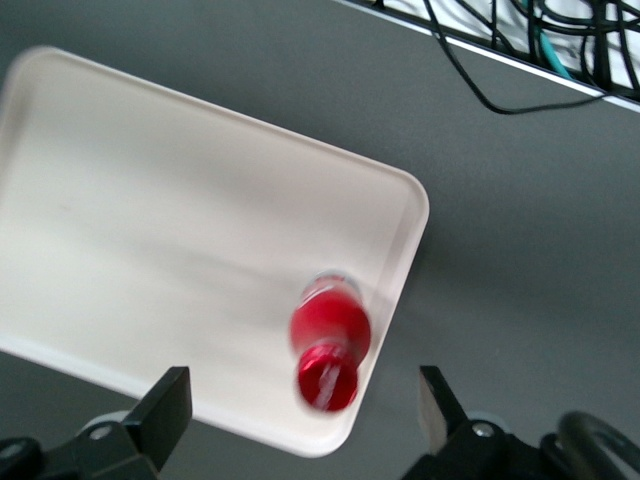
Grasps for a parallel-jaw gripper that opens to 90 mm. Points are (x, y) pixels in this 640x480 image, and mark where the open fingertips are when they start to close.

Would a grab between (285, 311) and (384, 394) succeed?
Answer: Yes

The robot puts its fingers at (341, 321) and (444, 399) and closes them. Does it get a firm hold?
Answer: No

